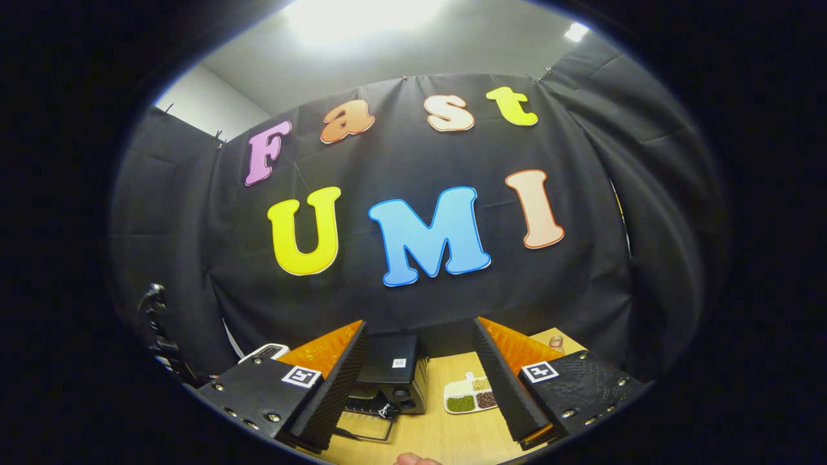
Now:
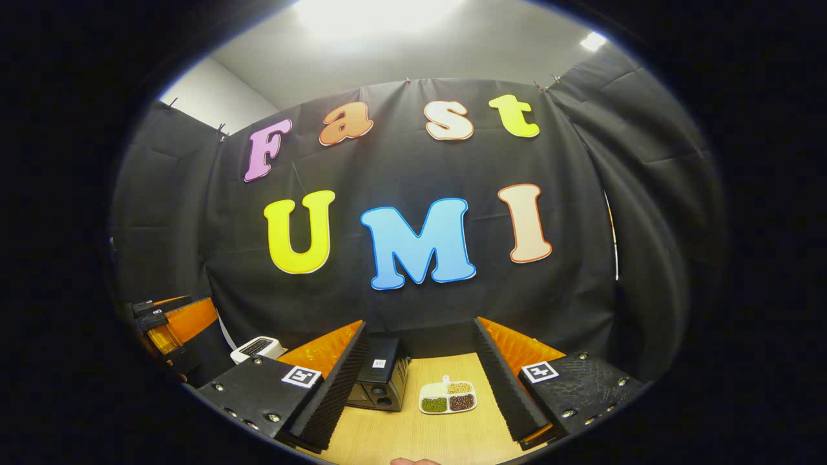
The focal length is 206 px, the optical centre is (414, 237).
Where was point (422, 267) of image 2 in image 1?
[436, 259]
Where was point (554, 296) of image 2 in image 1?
[570, 281]
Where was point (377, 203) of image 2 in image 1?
[384, 197]
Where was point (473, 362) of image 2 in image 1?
hidden
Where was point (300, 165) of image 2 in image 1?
[302, 164]
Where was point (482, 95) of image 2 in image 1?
[478, 89]
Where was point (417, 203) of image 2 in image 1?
[425, 194]
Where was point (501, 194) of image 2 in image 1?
[508, 180]
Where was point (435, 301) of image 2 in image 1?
[451, 295]
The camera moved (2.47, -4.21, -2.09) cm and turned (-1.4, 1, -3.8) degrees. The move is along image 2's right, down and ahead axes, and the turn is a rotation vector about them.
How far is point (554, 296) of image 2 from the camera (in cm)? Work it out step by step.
In image 1: (570, 281)
Lens distortion: too large to triangulate
Estimated depth ≈ 61.6 cm
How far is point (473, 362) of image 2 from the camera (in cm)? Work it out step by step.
In image 1: hidden, so can't triangulate
Estimated depth ≈ 58.5 cm
